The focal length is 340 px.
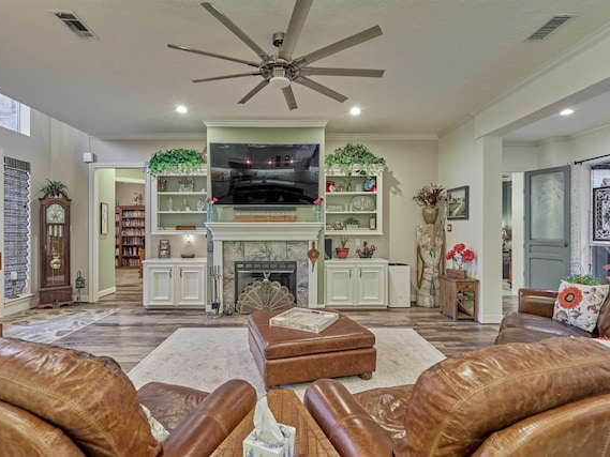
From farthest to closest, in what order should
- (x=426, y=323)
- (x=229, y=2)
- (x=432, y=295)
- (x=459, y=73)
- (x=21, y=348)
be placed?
(x=432, y=295), (x=426, y=323), (x=459, y=73), (x=229, y=2), (x=21, y=348)

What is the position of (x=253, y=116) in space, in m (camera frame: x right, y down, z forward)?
(-0.74, -1.59, 4.73)

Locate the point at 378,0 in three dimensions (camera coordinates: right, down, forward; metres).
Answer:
(0.50, -1.56, 2.30)

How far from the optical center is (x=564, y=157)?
18.7ft

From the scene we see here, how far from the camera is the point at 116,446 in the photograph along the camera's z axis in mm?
855

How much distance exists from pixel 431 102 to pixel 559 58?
1.32 metres

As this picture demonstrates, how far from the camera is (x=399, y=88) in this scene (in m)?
3.78

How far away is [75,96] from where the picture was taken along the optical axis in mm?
3898

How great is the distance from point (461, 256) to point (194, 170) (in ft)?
13.7

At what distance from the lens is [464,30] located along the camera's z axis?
8.83 feet

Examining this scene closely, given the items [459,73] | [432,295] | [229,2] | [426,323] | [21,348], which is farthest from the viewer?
[432,295]

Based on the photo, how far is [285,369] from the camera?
254 cm

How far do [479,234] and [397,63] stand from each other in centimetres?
261

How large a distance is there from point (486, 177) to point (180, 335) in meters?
4.35

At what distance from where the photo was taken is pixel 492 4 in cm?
238

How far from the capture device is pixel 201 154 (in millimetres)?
5280

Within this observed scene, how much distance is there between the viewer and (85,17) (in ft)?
7.95

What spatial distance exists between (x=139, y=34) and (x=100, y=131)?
328 centimetres

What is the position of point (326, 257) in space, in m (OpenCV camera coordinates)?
(0.34, 0.47, 5.41)

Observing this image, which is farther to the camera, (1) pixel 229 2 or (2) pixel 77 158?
(2) pixel 77 158

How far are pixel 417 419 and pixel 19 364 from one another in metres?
1.05

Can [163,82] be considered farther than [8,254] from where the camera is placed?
No

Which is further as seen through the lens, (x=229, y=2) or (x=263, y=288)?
(x=263, y=288)
